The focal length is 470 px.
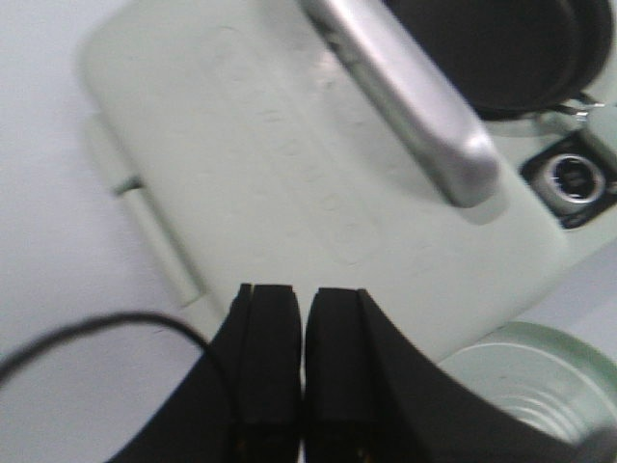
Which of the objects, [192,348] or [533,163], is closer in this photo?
[533,163]

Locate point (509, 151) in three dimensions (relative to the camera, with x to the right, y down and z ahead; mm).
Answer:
(128, -37, 305)

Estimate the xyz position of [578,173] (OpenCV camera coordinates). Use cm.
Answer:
(15.9, -2.2, 28.1)

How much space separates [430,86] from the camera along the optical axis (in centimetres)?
19.6

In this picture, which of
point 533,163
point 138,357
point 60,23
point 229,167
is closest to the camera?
point 229,167

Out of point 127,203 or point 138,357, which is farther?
point 138,357

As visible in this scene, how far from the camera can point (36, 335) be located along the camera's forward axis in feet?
1.068

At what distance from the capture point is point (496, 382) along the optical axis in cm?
31.3

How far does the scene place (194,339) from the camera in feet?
0.522

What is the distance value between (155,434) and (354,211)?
0.171 m

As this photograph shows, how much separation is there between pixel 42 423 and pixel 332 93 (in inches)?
11.02

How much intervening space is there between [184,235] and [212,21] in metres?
0.119

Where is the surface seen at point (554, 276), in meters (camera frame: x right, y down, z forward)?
(0.108, 0.029, 0.209)

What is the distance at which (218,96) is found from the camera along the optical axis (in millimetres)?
254

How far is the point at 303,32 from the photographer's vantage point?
251 millimetres

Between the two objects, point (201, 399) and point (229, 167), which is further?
point (229, 167)

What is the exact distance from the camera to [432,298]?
215mm

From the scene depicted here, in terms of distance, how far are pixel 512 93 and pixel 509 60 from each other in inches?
1.13

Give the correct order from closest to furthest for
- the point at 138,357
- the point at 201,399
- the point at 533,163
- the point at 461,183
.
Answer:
the point at 201,399 → the point at 461,183 → the point at 533,163 → the point at 138,357

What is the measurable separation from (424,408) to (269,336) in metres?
0.034

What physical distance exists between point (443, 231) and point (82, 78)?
21.9cm

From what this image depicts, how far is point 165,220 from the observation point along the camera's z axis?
0.256 meters

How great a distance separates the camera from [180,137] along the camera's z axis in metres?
0.255
